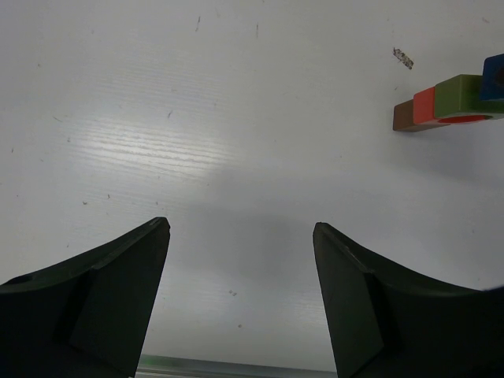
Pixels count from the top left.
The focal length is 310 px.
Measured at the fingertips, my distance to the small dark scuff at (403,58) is 33.0 centimeters.
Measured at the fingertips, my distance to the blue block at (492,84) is 21.1 centimeters.
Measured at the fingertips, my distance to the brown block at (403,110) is 28.2 centimeters.
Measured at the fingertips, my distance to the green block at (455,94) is 22.0 centimeters.
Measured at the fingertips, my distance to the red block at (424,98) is 24.5 centimeters.
